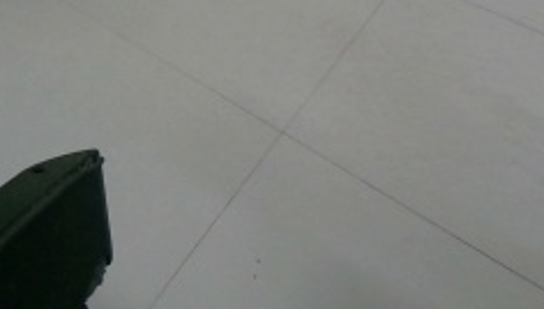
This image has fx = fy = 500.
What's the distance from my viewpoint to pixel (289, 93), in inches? 8.2in.
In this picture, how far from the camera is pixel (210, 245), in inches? 7.5in.
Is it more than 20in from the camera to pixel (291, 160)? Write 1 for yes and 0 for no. 0
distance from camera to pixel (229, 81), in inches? 8.6in.
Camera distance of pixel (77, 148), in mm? 218mm.
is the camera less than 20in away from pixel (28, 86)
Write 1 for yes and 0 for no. 1
